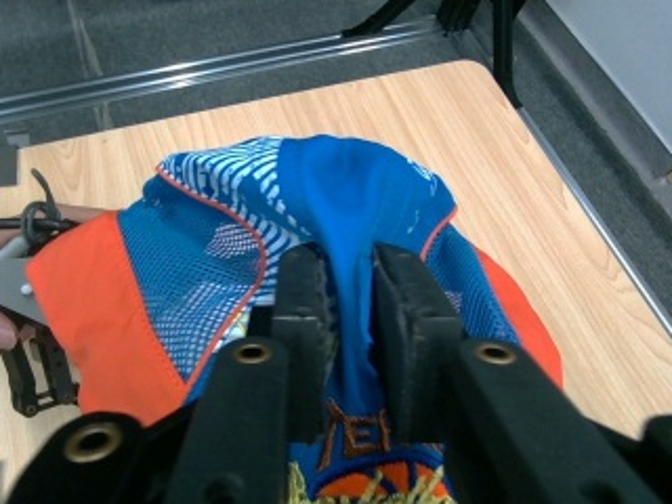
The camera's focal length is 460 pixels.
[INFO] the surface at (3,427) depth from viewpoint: 31.0 cm
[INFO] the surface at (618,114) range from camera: 140.7 cm
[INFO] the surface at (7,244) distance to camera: 26.0 cm
